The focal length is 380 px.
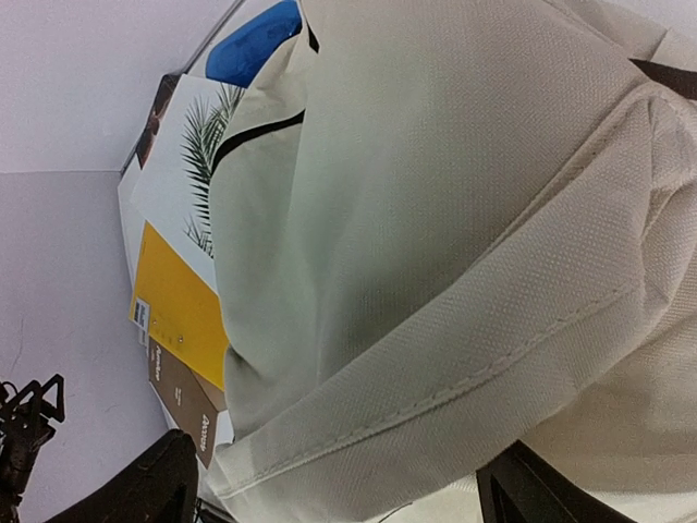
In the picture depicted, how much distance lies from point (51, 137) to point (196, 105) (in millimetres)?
447

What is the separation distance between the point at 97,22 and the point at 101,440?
0.73 meters

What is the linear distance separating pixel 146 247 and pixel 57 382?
0.27 meters

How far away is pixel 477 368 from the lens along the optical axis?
0.250ft

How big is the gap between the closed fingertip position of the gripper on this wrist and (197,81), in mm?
406

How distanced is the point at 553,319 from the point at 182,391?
0.53 m

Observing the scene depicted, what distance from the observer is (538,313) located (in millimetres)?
74

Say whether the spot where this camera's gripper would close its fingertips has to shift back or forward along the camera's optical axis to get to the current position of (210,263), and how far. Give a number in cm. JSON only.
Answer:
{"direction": "forward", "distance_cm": 21.8}

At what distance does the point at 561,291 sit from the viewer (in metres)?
0.07

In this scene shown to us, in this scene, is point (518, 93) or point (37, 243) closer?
point (518, 93)

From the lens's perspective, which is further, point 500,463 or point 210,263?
point 210,263

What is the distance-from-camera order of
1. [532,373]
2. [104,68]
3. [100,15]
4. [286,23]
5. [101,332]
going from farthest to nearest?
[101,332]
[104,68]
[100,15]
[286,23]
[532,373]

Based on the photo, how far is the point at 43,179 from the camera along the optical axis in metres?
0.63

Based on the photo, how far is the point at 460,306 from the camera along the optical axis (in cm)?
8.2

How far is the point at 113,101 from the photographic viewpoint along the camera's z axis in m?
0.54

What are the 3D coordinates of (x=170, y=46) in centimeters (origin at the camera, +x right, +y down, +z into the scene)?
(-25.8, -32.6, 46.4)

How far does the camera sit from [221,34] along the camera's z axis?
16.26 inches

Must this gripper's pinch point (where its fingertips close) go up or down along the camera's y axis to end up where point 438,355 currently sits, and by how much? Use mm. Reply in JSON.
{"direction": "up", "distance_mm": 30}

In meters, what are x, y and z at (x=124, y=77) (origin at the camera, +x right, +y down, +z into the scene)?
(-0.351, -0.298, 0.490)

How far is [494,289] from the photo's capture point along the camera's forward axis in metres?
0.08

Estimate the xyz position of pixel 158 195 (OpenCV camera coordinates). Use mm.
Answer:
(-205, -74, 385)

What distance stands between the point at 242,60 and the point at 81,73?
0.34m

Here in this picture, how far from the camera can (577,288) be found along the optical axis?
7.2 centimetres

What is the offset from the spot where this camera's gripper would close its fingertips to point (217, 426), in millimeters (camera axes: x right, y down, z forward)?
(-159, 158, 334)

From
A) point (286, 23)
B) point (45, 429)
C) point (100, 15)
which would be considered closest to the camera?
point (286, 23)

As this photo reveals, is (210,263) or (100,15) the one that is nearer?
(210,263)

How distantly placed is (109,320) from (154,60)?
520 mm
